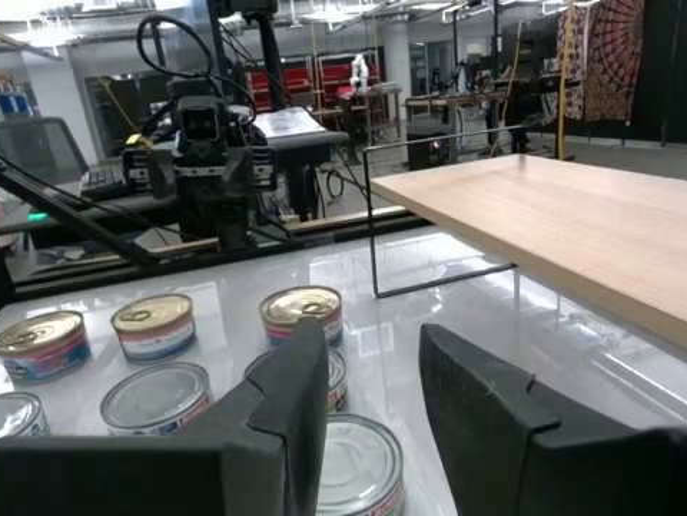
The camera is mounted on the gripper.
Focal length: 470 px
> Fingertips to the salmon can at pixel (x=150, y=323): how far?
43.0 cm
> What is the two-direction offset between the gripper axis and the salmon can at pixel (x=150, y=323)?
20.2 cm left, 17.6 cm down
